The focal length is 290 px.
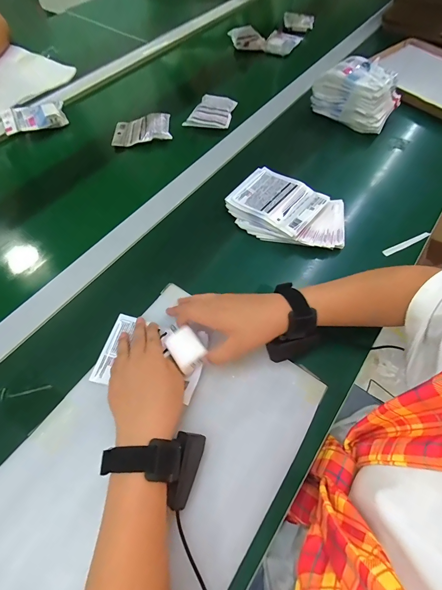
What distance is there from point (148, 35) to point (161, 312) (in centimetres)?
163.0

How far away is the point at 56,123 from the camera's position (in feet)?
2.15

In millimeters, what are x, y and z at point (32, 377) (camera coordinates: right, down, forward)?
(-394, 172, 599)

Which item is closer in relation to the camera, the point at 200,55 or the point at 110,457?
the point at 110,457

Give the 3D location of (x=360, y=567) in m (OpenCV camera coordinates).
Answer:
(0.096, 0.187, 0.197)

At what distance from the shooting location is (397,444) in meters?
0.26

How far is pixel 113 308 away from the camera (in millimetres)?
677

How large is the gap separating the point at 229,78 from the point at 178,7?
17.12 inches

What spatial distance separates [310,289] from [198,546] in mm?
309

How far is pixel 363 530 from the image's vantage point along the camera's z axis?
0.23m

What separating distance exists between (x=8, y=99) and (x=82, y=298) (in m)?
0.53

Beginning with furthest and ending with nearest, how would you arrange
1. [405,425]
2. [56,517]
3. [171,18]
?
[171,18] → [56,517] → [405,425]

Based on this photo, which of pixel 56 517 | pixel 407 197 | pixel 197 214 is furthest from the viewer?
pixel 407 197

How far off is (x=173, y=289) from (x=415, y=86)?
43.13 inches

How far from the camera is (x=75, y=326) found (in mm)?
654

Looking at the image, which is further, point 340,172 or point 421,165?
point 340,172

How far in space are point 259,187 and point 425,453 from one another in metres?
0.44

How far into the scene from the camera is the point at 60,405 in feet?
1.16

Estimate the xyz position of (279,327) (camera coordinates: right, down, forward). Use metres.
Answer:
(0.068, 0.038, 0.337)

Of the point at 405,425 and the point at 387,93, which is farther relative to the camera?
the point at 387,93

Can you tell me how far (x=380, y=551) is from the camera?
204mm

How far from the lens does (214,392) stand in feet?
1.17

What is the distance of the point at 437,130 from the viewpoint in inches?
26.48
